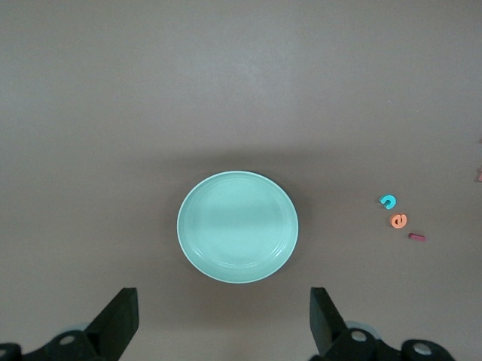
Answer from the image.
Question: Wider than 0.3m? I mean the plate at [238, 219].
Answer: no

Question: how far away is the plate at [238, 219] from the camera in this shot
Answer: 0.491m

